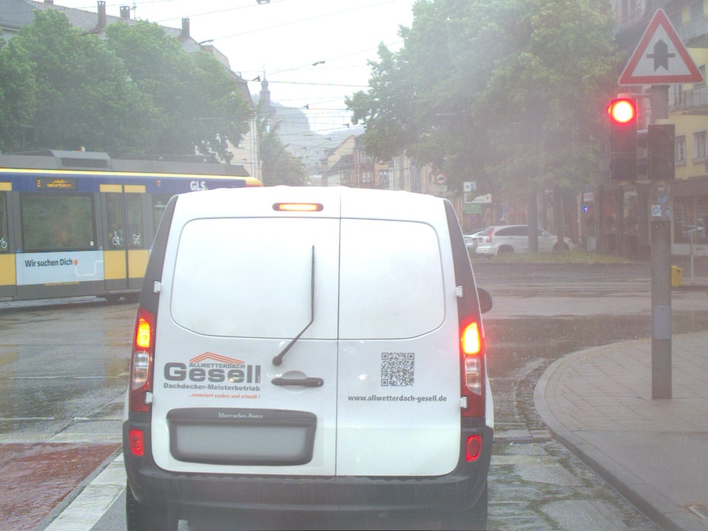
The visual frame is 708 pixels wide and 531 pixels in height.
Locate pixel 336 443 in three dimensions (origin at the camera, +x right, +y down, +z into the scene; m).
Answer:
(-0.08, 0.79, 6.81)

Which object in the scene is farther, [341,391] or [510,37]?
[510,37]

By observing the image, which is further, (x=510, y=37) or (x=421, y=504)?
(x=510, y=37)

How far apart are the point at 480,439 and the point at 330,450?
2.21 ft

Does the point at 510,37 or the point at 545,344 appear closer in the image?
the point at 545,344

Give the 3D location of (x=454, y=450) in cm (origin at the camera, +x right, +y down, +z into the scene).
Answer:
(45, 83, 684)

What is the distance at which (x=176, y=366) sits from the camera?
691 centimetres

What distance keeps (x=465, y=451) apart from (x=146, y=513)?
1.46m

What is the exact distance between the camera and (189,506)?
682 centimetres

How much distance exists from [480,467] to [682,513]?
6.13 feet

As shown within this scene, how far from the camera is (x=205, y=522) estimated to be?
679cm

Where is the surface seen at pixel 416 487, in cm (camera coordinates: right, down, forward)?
(28, 99, 682)

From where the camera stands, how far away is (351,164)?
272 inches

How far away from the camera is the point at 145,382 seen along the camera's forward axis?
6824 mm

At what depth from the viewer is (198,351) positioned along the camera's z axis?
6914 millimetres

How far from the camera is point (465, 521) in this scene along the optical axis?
680 cm

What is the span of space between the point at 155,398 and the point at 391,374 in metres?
1.08

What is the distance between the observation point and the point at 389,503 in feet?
22.3

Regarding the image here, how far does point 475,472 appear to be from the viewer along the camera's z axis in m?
6.81

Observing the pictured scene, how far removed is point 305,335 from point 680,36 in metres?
8.86

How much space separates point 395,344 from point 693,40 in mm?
8770
